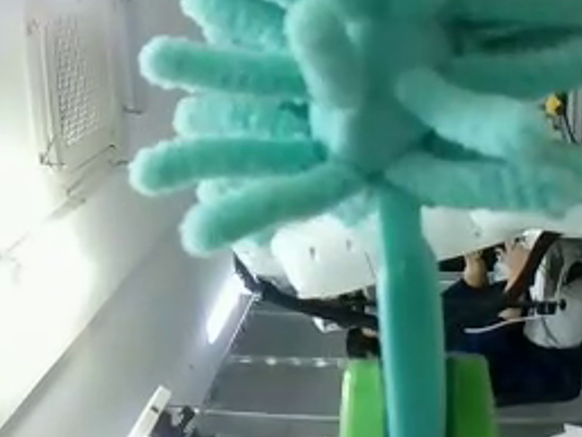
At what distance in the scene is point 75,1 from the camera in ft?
10.522

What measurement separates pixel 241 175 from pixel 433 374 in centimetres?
4.2

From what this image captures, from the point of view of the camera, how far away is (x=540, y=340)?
2890mm

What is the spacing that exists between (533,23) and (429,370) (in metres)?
0.054

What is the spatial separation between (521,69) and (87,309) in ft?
11.283

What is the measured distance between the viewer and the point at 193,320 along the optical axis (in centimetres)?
474.6

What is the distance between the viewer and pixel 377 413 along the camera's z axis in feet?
0.417

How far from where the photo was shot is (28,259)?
2.917 metres

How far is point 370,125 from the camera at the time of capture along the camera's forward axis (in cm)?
11.1

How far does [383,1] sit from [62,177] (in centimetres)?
321.2

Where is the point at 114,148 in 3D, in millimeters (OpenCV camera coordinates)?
(-808, -315, 3647)

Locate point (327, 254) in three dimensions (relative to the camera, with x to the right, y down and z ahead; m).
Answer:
(0.045, 0.045, 1.013)

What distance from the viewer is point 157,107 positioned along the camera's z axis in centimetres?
411.8

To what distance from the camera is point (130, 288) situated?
12.680ft

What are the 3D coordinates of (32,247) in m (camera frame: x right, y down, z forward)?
(-0.971, 0.113, 2.959)

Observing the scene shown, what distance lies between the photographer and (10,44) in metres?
2.752
